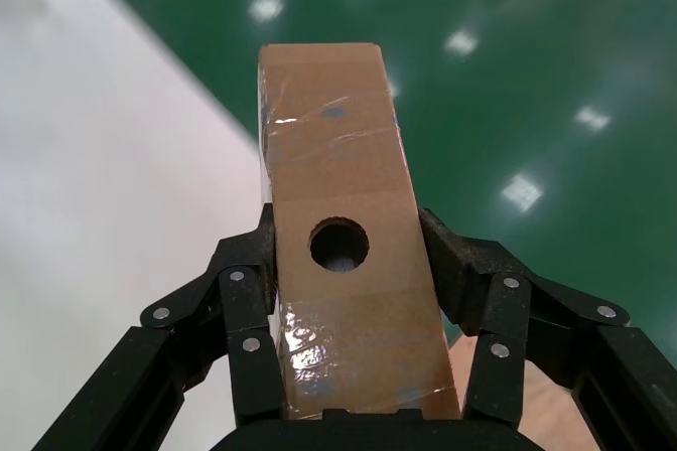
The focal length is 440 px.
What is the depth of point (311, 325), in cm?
13.0
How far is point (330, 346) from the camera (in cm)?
12.7
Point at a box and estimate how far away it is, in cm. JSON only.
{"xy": [364, 354], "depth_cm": 12.6}
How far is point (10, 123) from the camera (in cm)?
65.8
